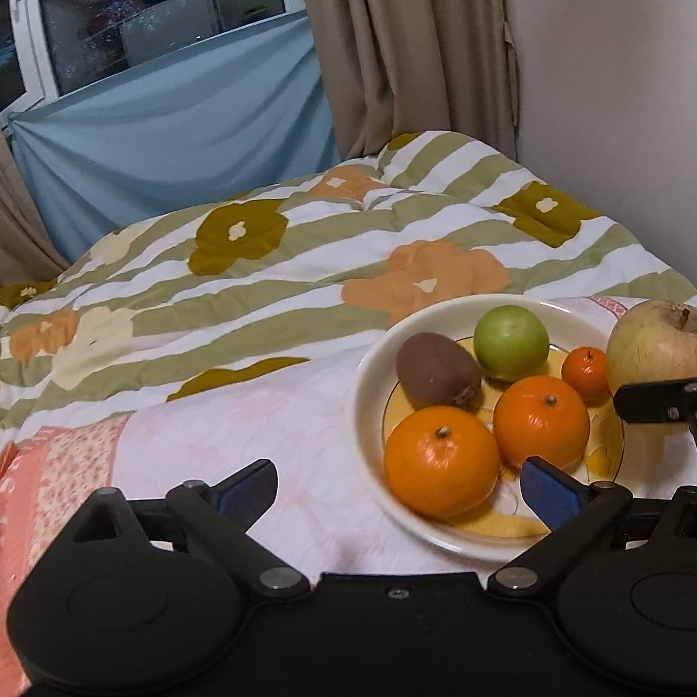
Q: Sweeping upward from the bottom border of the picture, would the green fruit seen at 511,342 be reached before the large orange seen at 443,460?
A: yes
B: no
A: B
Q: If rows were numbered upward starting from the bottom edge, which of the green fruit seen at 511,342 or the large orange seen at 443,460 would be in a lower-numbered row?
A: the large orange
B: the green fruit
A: A
